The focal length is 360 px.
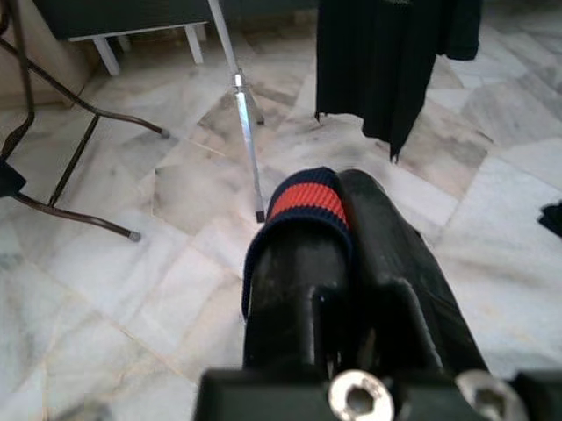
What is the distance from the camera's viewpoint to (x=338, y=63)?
0.875m

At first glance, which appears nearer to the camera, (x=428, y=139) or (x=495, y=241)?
(x=495, y=241)

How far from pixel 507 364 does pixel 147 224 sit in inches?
36.59

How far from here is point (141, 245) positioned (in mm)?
974

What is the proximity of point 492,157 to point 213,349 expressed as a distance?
0.941m

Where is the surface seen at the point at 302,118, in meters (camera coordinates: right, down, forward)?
(0.083, -0.311, 1.261)

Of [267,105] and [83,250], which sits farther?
[267,105]

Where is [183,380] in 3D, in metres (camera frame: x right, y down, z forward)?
(-0.203, 0.369, 0.743)

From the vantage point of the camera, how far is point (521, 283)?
79.7 cm

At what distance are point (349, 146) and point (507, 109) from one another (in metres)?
0.549

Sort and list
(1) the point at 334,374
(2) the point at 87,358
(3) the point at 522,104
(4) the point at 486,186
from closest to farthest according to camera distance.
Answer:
1. (1) the point at 334,374
2. (2) the point at 87,358
3. (4) the point at 486,186
4. (3) the point at 522,104

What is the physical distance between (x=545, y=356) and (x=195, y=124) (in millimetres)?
1193

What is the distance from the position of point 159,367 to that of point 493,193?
95.0cm

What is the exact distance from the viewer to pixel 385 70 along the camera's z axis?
2.558ft

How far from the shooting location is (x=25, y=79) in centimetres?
106.0

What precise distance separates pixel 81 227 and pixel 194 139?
0.462 metres

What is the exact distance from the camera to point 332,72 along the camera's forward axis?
899 mm

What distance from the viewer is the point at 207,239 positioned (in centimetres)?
96.2

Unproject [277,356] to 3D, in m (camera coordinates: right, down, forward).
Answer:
(0.000, 0.030, 0.069)

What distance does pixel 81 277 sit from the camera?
3.049ft

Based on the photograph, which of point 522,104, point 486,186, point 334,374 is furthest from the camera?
point 522,104

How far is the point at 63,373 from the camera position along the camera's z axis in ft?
2.568
